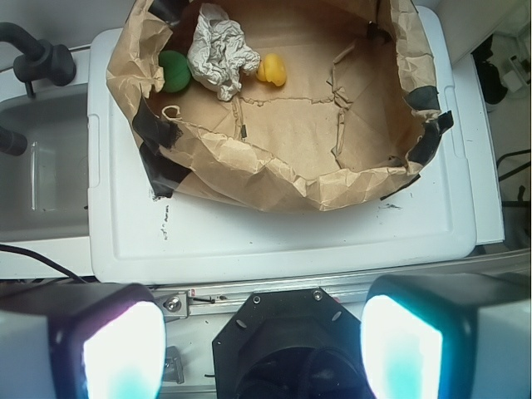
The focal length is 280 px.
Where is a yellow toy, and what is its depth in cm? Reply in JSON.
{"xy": [271, 70], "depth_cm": 28.4}
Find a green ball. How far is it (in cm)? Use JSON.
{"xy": [173, 71], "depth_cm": 28.0}
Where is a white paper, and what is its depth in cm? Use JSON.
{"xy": [217, 51], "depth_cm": 27.0}
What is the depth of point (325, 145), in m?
0.291
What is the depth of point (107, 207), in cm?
29.6
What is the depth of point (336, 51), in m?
0.294
